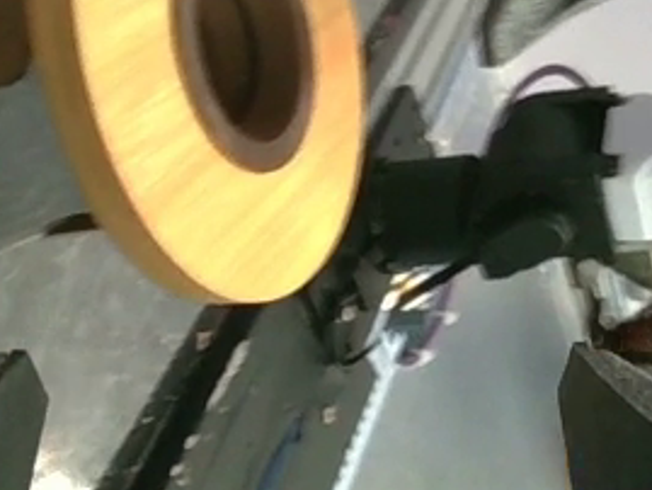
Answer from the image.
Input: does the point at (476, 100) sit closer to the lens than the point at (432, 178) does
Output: No
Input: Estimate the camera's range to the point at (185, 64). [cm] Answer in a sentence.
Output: Looking through the camera, the point at (185, 64) is about 21.5 centimeters away.
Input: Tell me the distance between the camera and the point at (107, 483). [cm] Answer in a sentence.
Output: The depth of the point at (107, 483) is 40.5 centimeters.
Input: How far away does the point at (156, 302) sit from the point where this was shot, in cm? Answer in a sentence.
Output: The distance from the camera to the point at (156, 302) is 43.9 centimeters.
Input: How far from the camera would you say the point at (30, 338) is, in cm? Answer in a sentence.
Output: From where the picture was taken, the point at (30, 338) is about 37.1 centimeters away.
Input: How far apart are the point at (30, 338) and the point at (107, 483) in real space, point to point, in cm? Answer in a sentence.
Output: distance from the point at (30, 338) to the point at (107, 483) is roughly 7.1 centimeters
